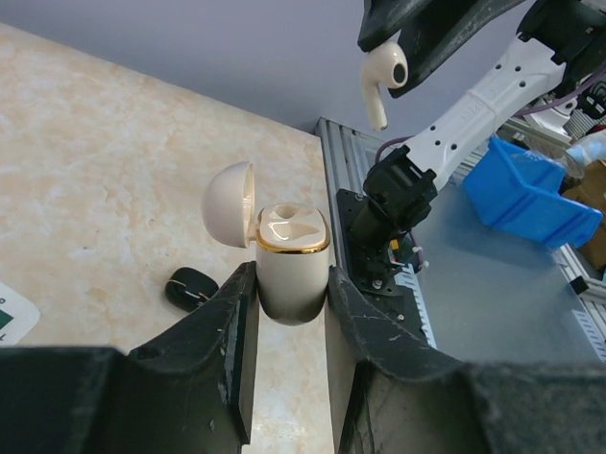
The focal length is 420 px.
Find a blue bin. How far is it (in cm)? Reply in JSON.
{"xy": [513, 179], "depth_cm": 75.6}
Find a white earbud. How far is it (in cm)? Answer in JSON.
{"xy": [383, 70], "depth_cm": 14.1}
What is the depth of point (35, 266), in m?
0.395
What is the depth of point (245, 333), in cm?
10.1
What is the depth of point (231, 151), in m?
0.645
